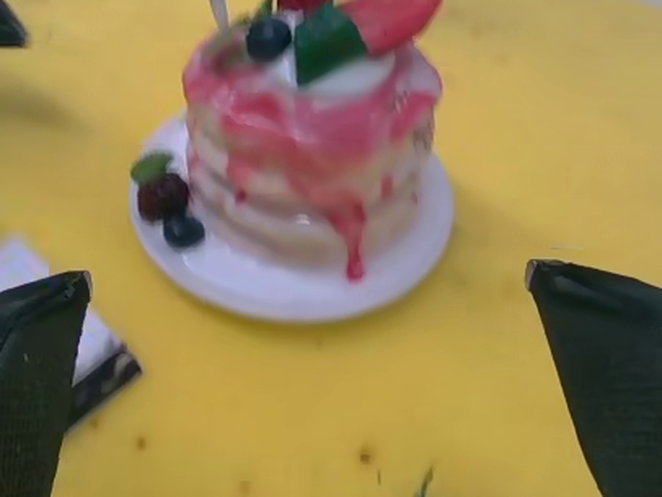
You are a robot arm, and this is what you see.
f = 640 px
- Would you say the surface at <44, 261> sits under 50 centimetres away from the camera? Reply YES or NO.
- YES
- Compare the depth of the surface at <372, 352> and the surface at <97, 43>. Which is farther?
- the surface at <97, 43>
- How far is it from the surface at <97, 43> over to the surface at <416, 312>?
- about 21.5 centimetres
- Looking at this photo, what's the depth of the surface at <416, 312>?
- about 22.6 centimetres
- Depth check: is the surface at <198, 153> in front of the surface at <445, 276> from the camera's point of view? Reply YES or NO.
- YES
